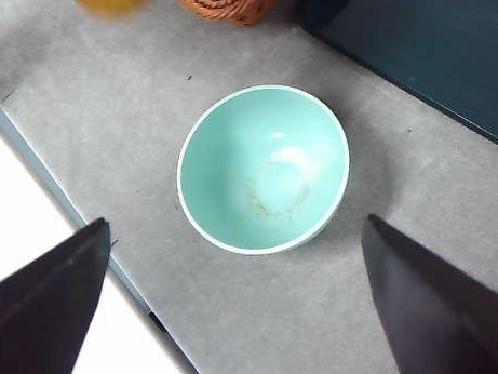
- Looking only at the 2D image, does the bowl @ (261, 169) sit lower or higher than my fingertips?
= higher
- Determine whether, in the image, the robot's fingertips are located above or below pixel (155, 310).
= above
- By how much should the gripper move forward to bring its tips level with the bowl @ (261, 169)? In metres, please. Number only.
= 0.235
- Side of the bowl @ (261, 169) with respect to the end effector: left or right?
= right
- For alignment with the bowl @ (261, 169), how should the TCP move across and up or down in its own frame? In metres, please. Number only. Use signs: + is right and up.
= (0.020, -0.104)
